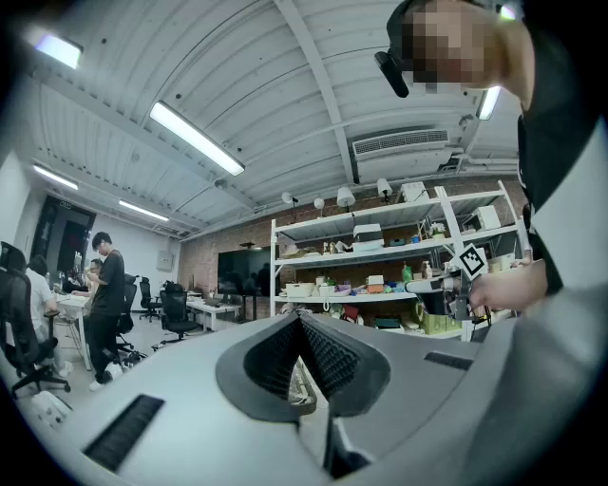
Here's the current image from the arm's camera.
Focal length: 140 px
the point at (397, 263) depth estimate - 1.7 meters
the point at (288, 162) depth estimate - 2.0 meters
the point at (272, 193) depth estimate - 2.8 meters
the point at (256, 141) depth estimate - 1.6 meters
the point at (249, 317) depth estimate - 2.4 meters
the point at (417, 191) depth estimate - 1.3 meters
